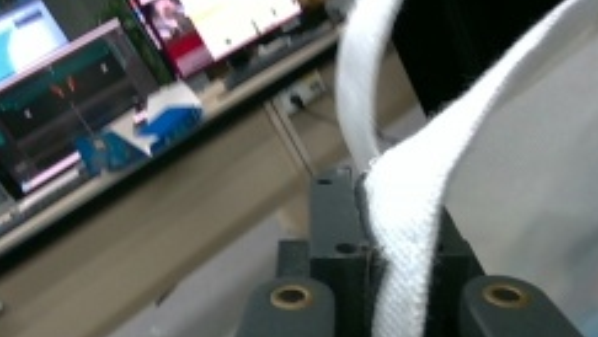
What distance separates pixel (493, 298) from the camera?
around 0.07 m
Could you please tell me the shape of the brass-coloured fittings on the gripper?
They are round, like small rings.
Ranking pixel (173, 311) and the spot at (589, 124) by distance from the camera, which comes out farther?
pixel (173, 311)
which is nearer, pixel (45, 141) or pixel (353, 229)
pixel (353, 229)
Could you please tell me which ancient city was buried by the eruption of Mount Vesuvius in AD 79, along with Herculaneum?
Pompeii
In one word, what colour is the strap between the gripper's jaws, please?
White
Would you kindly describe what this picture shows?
A dark gripper holds a white fabric strap, with a desk carrying computer screens and some blue items in the background.
